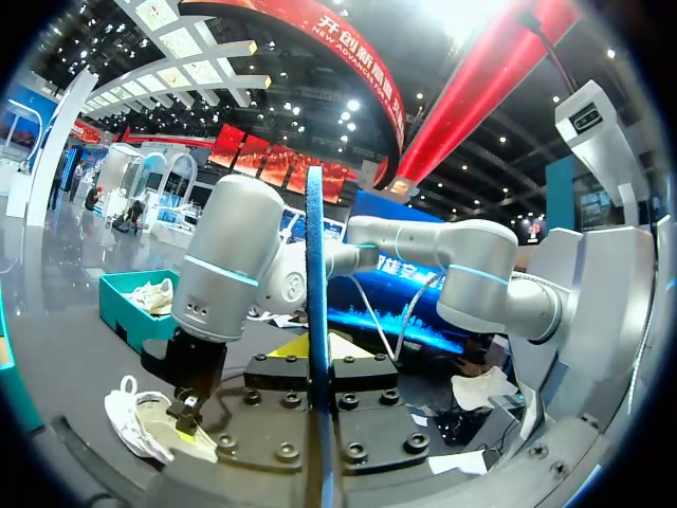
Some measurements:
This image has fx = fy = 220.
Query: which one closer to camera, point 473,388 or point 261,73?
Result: point 473,388
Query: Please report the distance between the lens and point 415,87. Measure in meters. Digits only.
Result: 3.47
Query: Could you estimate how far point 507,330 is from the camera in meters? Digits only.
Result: 0.30
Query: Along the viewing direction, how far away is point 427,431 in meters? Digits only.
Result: 1.26
